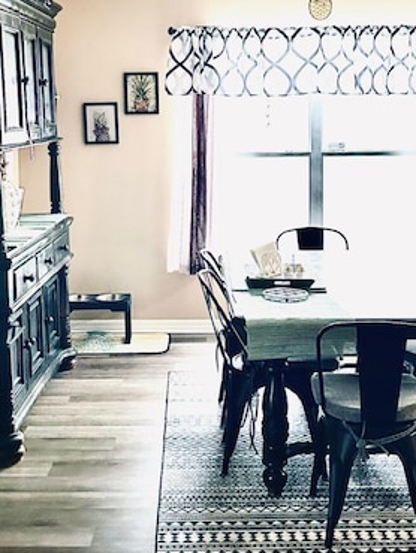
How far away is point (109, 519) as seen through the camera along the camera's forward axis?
3.46 m

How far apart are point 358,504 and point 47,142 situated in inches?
106

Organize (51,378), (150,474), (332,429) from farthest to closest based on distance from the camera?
1. (51,378)
2. (150,474)
3. (332,429)

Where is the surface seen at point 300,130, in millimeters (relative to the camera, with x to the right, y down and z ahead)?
(646, -1029, 5851)

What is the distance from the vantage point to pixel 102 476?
3.83 m

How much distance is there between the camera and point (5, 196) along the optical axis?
4.29 metres

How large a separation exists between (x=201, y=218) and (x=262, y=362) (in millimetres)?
2460

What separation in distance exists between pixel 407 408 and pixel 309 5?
129 inches

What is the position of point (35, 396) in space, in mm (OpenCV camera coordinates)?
(-918, 630, 4525)

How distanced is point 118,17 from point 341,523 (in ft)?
12.1

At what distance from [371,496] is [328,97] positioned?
3.06 meters

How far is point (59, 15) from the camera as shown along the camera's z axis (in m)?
5.60

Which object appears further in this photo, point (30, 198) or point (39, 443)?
point (30, 198)

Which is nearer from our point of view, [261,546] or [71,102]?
[261,546]

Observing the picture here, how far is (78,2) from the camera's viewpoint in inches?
219

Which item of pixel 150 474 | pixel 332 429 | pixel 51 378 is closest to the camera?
pixel 332 429

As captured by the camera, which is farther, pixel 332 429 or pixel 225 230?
pixel 225 230

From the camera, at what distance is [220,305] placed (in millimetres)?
3663

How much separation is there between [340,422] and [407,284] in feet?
3.48

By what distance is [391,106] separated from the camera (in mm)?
5820

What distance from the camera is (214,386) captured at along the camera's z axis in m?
4.94

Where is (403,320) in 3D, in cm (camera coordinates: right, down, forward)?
(77, 17, 336)

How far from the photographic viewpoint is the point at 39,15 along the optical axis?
4.69 metres
